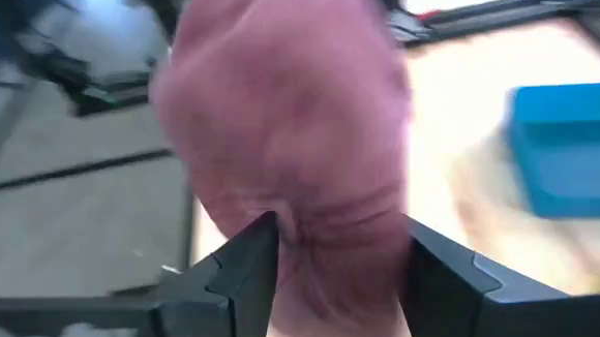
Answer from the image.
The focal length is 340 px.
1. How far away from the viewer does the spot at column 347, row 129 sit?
about 86 mm
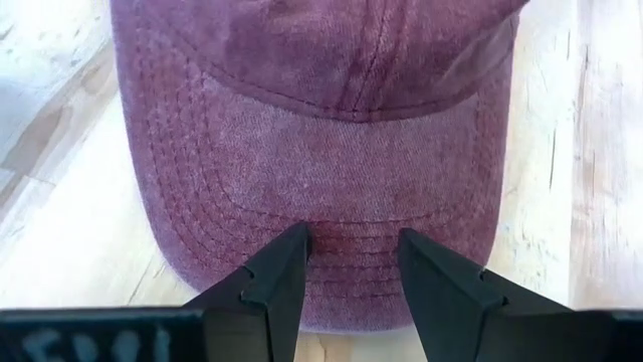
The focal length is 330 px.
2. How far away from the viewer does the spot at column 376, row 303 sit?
about 112 mm
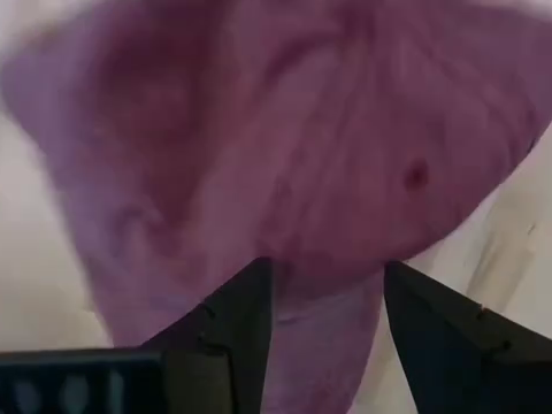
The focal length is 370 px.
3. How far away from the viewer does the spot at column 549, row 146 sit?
about 208 mm
